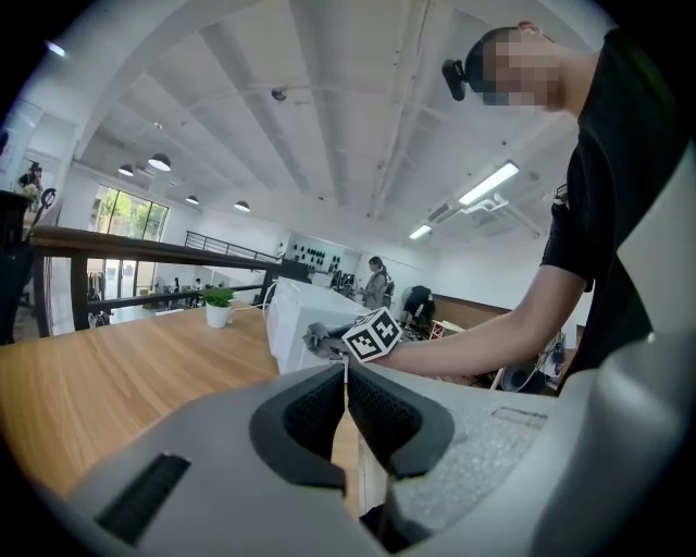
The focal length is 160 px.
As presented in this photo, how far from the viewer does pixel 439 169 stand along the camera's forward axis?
8.081 ft

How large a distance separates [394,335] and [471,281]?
14.729 feet

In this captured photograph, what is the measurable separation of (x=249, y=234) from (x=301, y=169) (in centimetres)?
314.5

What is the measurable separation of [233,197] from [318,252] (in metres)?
4.216

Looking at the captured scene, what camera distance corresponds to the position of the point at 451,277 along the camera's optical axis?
4416mm

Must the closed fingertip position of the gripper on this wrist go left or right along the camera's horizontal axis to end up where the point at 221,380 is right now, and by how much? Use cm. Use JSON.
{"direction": "left", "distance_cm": 34.4}

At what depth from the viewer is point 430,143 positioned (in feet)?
6.628

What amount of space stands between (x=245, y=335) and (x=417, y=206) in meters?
4.637

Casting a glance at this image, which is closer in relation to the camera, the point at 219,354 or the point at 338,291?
the point at 219,354

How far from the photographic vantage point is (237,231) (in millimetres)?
5575

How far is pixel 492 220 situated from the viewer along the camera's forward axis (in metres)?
2.760

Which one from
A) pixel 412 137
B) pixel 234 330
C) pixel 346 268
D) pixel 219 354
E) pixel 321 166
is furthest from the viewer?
pixel 346 268

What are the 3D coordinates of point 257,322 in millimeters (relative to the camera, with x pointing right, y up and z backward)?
(-460, -223, -768)

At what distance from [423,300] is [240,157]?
7234mm

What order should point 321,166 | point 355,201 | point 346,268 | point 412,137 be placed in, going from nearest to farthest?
point 412,137 < point 321,166 < point 355,201 < point 346,268

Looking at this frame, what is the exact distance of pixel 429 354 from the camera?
0.277m

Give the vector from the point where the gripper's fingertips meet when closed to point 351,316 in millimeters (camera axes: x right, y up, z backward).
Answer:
(6, -53, -356)

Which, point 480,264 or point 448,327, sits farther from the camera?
point 480,264

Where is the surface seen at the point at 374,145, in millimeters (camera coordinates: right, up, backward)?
(530, 2565, -2609)

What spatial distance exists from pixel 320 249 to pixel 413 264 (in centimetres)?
341.0

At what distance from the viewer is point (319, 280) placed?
8.854 feet

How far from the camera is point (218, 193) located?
5317 millimetres

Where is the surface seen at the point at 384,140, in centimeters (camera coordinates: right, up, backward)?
(67.7, 249.8, -241.0)

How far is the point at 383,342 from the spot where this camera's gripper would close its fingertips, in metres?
0.186

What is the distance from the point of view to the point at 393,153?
8.021 ft

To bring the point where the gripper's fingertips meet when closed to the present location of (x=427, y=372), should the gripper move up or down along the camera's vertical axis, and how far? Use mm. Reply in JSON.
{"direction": "down", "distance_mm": 128}

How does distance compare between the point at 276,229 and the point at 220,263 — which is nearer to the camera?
the point at 220,263
